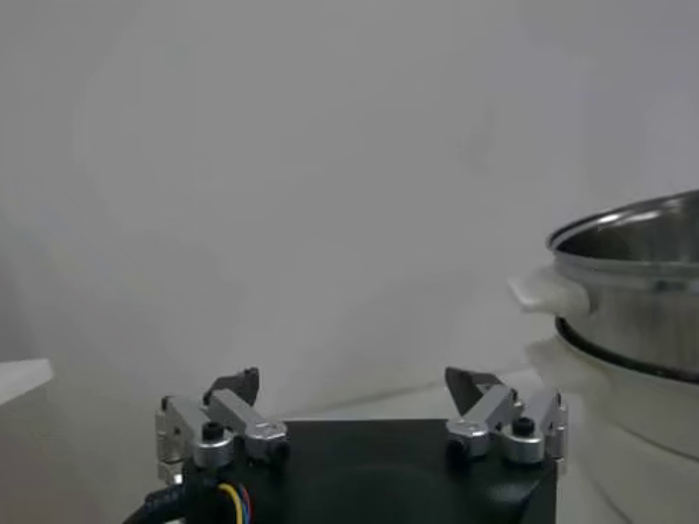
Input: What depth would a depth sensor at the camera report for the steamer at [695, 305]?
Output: Close to 27.0 cm.
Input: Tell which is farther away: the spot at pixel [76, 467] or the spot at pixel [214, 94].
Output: Looks like the spot at pixel [76, 467].
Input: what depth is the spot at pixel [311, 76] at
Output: It's 61.3 cm away.
